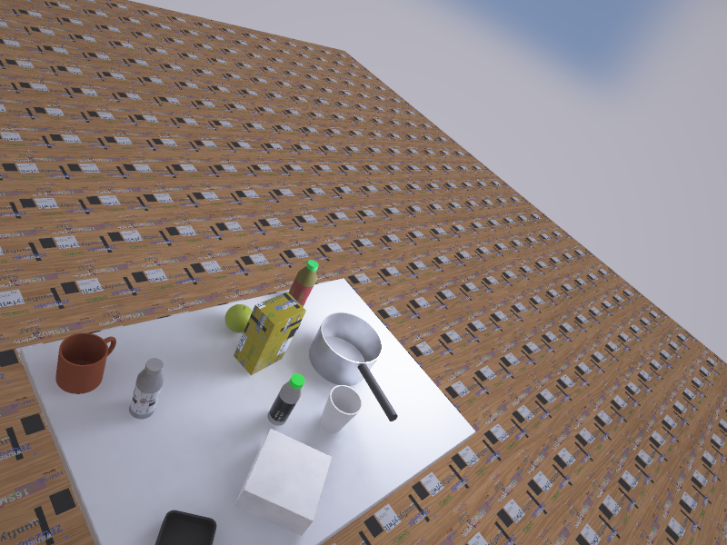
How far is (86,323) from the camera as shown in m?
1.879

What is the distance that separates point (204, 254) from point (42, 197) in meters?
0.747

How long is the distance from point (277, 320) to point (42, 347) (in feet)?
1.527

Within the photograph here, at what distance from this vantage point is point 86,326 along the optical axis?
6.135ft

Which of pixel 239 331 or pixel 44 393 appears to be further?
pixel 239 331

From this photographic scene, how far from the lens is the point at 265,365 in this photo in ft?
3.911

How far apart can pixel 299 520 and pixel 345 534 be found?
35.24 inches

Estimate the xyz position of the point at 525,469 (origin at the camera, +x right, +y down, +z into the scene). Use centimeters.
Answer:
(73.8, 89.5, 228.1)

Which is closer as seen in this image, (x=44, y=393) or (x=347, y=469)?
(x=44, y=393)

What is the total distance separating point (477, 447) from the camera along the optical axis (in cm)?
225.5

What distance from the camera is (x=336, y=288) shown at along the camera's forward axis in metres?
1.553

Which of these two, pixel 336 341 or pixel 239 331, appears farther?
pixel 336 341

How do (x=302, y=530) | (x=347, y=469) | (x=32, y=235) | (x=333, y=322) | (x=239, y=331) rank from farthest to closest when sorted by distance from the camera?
(x=32, y=235) → (x=333, y=322) → (x=239, y=331) → (x=347, y=469) → (x=302, y=530)

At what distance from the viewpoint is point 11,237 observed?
2.029 metres

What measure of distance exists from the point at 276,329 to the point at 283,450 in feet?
0.829

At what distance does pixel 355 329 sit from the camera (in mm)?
1360

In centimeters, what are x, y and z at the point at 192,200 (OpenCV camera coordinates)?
(-93.4, -39.4, 273.2)

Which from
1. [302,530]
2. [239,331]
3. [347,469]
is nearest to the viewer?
[302,530]

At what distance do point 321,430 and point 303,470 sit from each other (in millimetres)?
167

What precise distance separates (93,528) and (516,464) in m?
1.911

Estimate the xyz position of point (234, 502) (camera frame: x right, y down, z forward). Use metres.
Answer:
(-0.239, 0.429, 0.933)

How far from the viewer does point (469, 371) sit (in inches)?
103.81

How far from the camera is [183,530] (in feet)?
2.814
